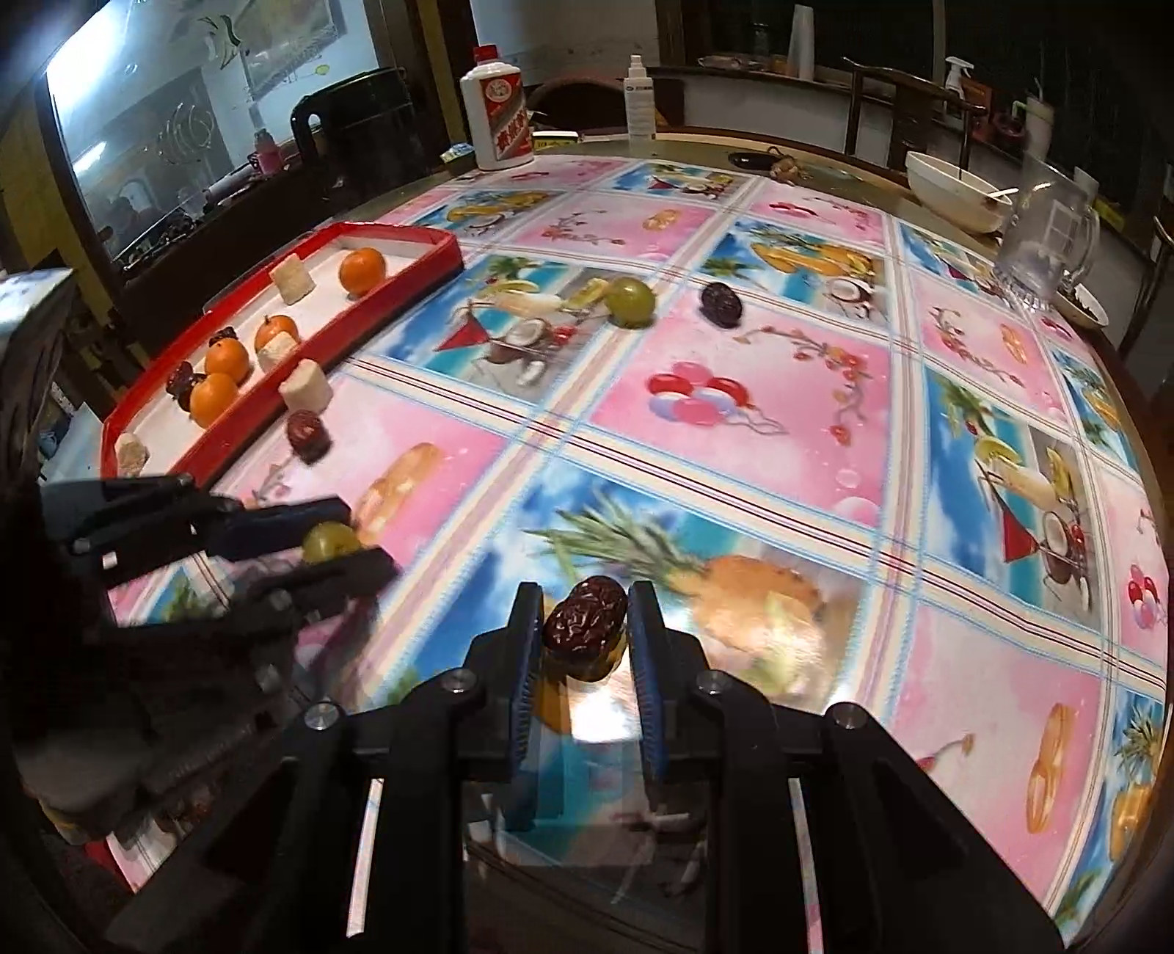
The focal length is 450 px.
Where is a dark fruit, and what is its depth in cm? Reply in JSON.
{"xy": [719, 299], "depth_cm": 21.3}
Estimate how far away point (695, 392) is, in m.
0.19
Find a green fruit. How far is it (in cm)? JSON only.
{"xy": [629, 299], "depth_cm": 21.2}
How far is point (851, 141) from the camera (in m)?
0.87
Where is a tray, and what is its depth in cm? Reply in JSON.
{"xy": [425, 266], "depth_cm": 25.3}
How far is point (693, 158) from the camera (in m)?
0.45
